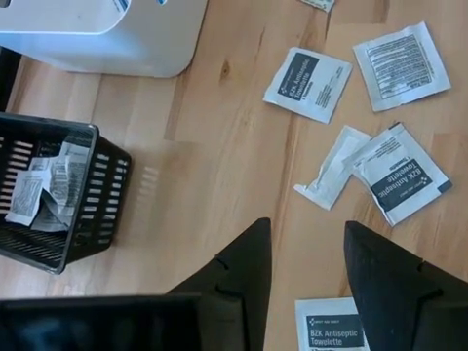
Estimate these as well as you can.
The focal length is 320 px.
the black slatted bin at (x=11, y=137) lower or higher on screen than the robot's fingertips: higher
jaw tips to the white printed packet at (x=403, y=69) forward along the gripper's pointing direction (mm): 138
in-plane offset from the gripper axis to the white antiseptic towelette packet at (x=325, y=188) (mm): right by 21, down by 29
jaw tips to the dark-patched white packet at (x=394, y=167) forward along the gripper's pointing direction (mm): 107
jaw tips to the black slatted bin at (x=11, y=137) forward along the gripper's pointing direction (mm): 202
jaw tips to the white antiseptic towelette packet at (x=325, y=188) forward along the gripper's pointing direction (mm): 114
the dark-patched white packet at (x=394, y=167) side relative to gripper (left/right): right
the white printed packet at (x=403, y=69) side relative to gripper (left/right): right
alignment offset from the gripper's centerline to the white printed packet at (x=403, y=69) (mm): right by 75, up by 52
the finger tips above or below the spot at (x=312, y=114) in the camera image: below
